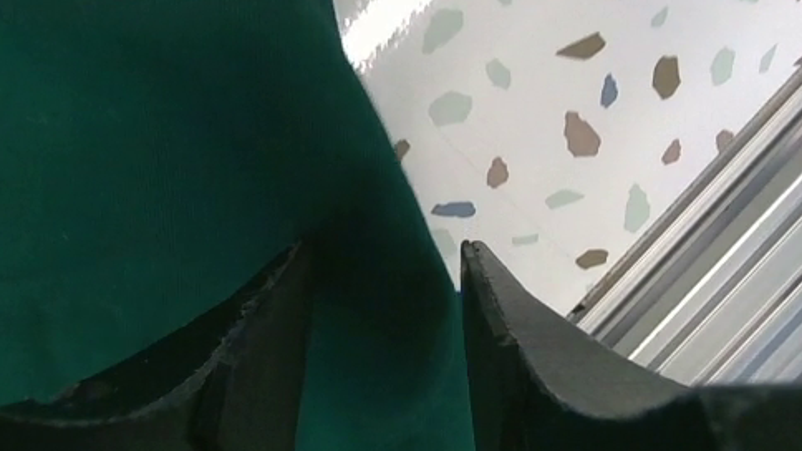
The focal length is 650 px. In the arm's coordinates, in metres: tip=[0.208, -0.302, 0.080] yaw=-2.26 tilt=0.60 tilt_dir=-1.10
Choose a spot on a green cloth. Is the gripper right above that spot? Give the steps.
Green cloth: at (128, 111)
Going straight down, the gripper lands at: (374, 220)
Error right in the image ≈ -0.058 m
Error up in the image ≈ 0.026 m
Image right, in the arm's axes = (cos(yaw), sin(yaw)) = (cos(-2.26), sin(-2.26)) = (-0.636, -0.772)
Image up, in the arm's axes = (-sin(yaw), cos(yaw)) = (0.772, -0.636)
Move = error right × image right + error up × image up = -0.058 × (-0.636, -0.772) + 0.026 × (0.772, -0.636) = (0.057, 0.028) m
Goal = tip + move = (0.208, -0.302) + (0.057, 0.028) = (0.265, -0.274) m
Length of the move = √(0.057² + 0.028²) = 0.064 m
Lined up (within 0.02 m)? 0.064 ≥ 0.02, so no
